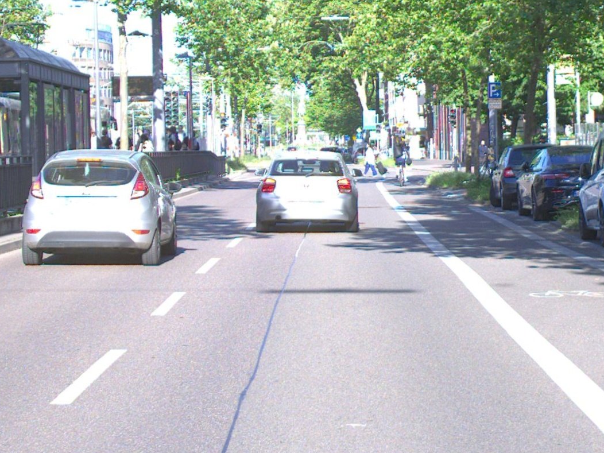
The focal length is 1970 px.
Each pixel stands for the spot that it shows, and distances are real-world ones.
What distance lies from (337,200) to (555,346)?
18.7 meters

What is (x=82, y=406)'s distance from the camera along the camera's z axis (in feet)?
37.0

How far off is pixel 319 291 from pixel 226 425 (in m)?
9.14

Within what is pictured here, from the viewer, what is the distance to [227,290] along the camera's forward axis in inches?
777

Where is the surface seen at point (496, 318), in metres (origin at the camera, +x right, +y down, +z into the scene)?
(1.66, 0.78, 16.77)

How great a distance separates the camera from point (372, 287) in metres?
20.0

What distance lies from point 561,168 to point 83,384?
86.7 ft

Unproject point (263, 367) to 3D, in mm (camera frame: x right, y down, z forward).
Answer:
(-257, 934, 13114)

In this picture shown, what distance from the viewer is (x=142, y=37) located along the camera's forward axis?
5697 centimetres

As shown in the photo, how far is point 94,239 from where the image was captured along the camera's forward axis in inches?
919

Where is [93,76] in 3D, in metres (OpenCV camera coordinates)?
(-4.22, -3.03, 39.82)

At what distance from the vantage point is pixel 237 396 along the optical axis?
1170 cm

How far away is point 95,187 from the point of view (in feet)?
76.9

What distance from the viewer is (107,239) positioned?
2339cm

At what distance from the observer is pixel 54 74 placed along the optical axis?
116ft

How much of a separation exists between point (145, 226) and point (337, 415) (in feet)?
42.6

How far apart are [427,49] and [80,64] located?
35.9 metres
